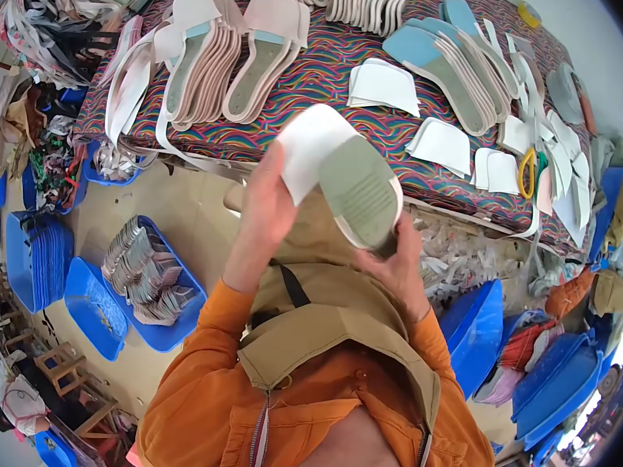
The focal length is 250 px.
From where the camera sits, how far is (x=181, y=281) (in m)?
1.080

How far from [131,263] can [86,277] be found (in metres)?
0.769

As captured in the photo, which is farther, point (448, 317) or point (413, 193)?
point (448, 317)

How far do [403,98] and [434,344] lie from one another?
0.416 m

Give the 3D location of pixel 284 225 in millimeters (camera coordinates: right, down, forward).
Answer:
(-33, -10, 302)

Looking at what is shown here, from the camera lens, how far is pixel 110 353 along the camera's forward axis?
47.67 inches

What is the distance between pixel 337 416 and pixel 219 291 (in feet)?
0.803

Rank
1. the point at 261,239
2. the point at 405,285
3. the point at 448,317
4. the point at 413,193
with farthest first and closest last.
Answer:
1. the point at 448,317
2. the point at 413,193
3. the point at 405,285
4. the point at 261,239

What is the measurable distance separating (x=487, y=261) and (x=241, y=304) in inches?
50.46

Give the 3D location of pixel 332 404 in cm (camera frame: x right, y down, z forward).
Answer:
(2.0, 13.4, 16.1)

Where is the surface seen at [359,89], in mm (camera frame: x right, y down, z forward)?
(84, -237, 361)

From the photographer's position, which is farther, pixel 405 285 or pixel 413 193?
pixel 413 193

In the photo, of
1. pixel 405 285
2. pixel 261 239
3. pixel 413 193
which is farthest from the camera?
pixel 413 193

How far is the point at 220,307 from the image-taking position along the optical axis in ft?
1.106

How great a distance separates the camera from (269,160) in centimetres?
26.2

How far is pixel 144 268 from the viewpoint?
90.1cm

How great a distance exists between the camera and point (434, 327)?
0.358m

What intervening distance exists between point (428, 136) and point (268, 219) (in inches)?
11.72

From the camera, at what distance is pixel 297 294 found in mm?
399

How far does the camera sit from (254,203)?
272 millimetres

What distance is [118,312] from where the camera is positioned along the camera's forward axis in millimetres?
1197

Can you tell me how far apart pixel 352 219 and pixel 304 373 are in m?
0.167
